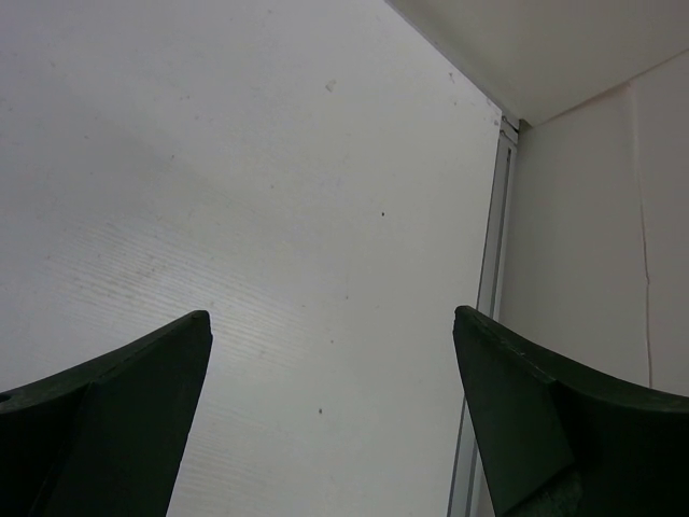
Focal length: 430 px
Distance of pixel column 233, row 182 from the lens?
14.4 in.
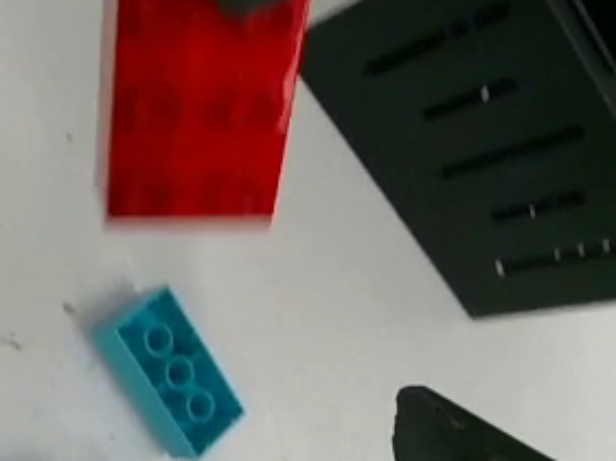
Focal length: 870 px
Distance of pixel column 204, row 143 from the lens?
5.7 in.
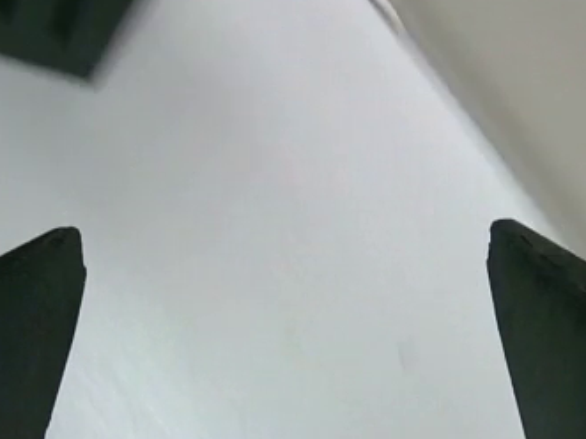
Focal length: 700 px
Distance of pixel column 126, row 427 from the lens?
15.9 in.
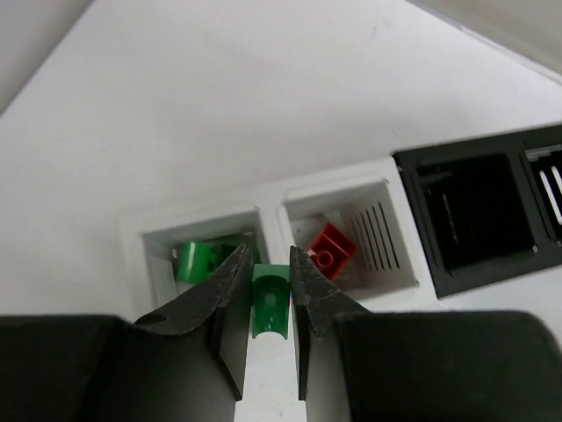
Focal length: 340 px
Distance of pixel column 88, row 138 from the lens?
13.5 in.
